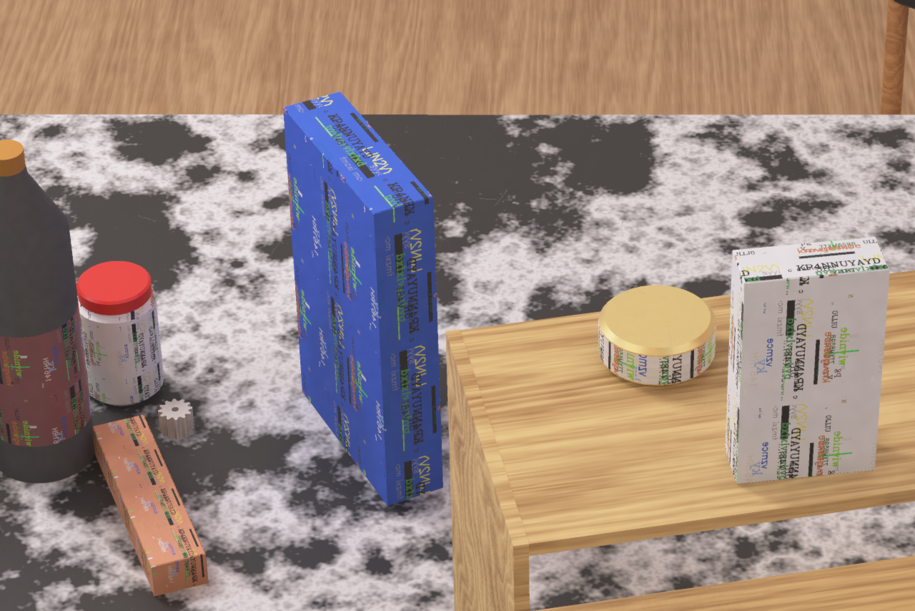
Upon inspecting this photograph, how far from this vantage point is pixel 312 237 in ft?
8.265

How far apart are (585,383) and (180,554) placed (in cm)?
43.9

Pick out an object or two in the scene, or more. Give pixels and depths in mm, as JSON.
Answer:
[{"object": "gear", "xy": [176, 419], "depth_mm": 2606}, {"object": "jar", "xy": [120, 333], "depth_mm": 2606}]

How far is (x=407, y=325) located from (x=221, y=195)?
1.752ft

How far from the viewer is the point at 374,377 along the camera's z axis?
97.38 inches

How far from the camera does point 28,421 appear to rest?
2535mm

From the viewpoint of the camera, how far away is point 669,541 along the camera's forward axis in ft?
8.181

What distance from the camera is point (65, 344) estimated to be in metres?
2.508

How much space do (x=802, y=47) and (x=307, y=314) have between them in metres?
2.243

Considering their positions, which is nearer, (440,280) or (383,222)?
(383,222)

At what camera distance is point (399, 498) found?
2540mm

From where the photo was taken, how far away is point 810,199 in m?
2.896

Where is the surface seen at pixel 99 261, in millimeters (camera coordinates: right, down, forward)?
(-337, -41, 2840)

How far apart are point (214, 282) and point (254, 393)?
0.580ft

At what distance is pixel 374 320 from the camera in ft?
7.981

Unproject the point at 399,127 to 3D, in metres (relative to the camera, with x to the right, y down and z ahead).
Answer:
(-0.058, -0.178, 3.017)

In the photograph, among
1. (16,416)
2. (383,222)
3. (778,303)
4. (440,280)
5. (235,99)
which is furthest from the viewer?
(235,99)

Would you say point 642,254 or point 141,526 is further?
point 642,254
